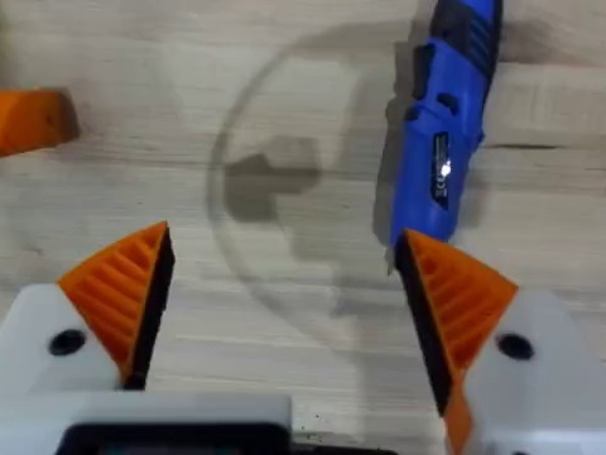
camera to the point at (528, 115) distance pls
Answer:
About 342mm
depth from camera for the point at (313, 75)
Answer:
About 332mm
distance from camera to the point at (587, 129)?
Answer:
About 345mm
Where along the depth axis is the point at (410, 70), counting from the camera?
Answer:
About 332mm
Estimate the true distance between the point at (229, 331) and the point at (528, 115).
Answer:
About 286mm
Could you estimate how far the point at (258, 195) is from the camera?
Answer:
About 356mm
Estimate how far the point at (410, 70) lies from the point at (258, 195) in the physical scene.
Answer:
About 144mm
